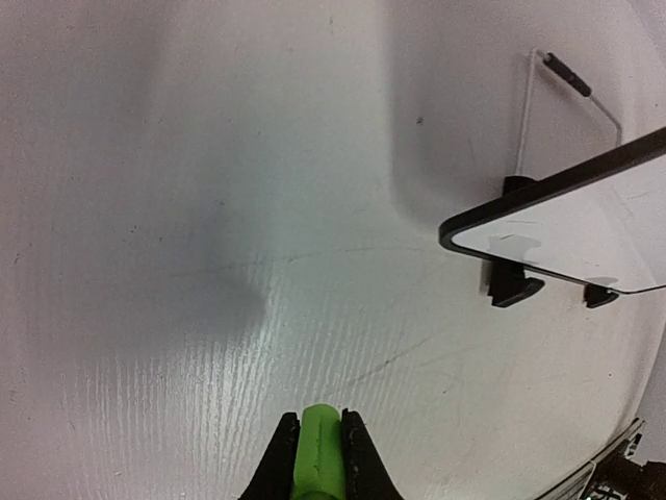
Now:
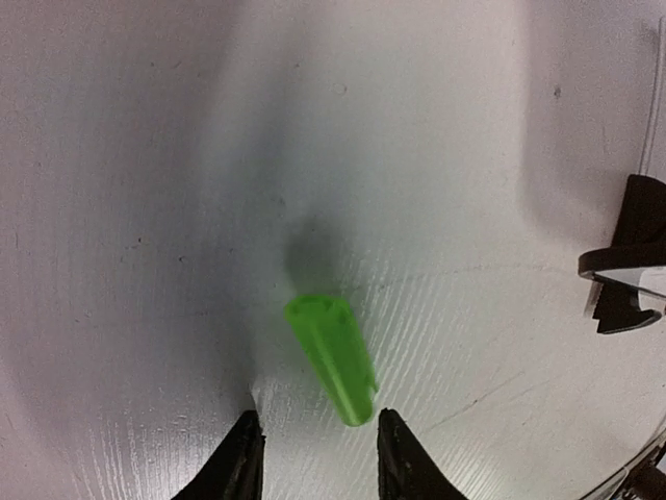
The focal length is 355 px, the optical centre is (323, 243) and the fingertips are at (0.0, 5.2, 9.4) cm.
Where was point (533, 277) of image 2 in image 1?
[417, 258]
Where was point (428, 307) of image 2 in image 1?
[328, 278]
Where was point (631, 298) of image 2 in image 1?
[515, 271]
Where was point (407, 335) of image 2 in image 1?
[314, 299]
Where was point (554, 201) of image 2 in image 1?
[425, 200]
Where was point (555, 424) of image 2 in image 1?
[481, 398]
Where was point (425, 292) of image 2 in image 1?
[324, 265]
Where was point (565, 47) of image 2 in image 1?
[428, 87]
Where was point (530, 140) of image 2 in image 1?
[397, 156]
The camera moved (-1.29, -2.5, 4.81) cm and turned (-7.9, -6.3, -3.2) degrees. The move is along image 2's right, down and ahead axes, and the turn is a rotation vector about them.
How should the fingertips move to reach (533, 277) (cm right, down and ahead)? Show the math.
Match in image 1: (417, 258)
Lens distortion: too large to triangulate
Depth by eye ≈ 11.4 cm
Right of the camera ≈ 7.7 cm
Down from the camera ≈ 1.2 cm
Offset = (right, down, depth) − fingertips = (7.7, 1.2, 11.4) − (0.0, 5.2, 9.4) = (7.7, -4.0, 2.0) cm
If I closed now, would that point be between the fingertips? no
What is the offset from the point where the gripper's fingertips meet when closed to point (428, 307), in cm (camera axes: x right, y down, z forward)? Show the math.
Match in image 1: (328, 278)
Lens distortion: small
With the camera's turn undone = (328, 278) rotated by (7.9, 6.3, 3.2) degrees = (367, 230)
Parallax in y = 230 − 307 = -77 px
Pixels from centre = 230 − 243 = -13 px
Depth = (focal length × move down − pixels from centre × move ahead) ÷ parallax = (355 × (-2.5) − (-13) × 4.81) ÷ (-77) = (-887.5 − (-62.53)) ÷ (-77) = -824.97 ÷ (-77) = 10.7 cm
Right of the camera ≈ 3.3 cm
Down from the camera ≈ 2.0 cm
Offset = (right, down, depth) − fingertips = (3.3, 2.0, 10.7) − (0.0, 5.2, 9.4) = (3.3, -3.2, 1.3) cm
If I closed now, would that point be between the fingertips? no
